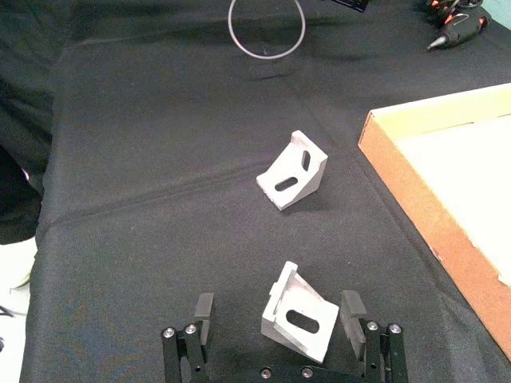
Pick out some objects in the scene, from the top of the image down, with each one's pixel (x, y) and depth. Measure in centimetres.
cardboard box: [445, 160], 28.5 cm
silver metal corner bracket: [297, 172], 26.0 cm
silver metal corner bracket: [291, 292], 19.6 cm

